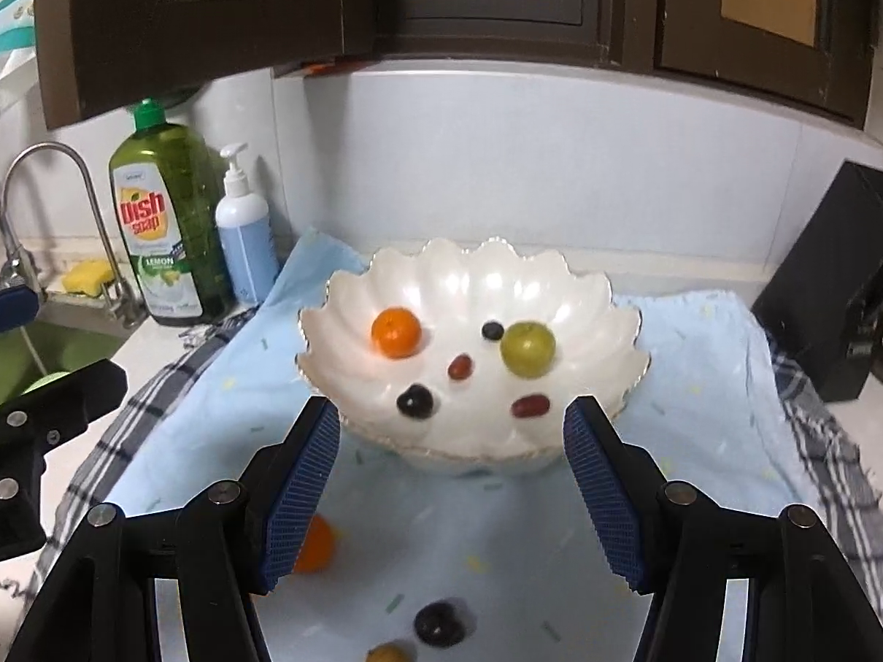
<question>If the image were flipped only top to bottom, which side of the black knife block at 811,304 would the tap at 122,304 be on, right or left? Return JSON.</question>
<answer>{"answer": "left"}</answer>
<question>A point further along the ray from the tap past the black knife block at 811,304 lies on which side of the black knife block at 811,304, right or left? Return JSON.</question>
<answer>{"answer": "right"}</answer>
